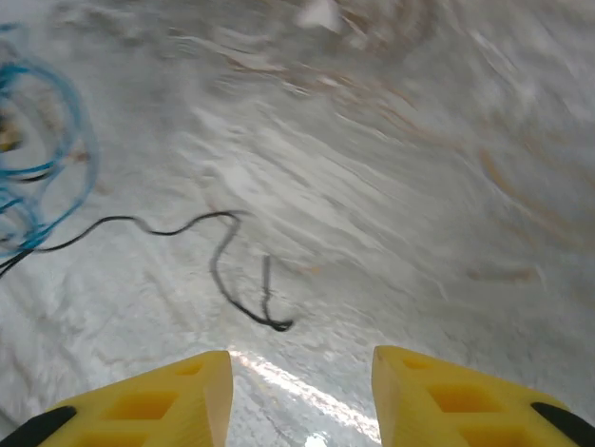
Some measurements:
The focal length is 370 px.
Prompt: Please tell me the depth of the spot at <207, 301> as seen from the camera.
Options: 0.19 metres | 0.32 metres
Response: 0.19 metres

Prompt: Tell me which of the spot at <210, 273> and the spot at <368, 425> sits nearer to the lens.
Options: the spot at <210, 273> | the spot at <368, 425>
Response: the spot at <368, 425>

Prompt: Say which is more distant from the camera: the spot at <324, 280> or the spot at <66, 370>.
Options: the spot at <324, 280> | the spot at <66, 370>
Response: the spot at <66, 370>

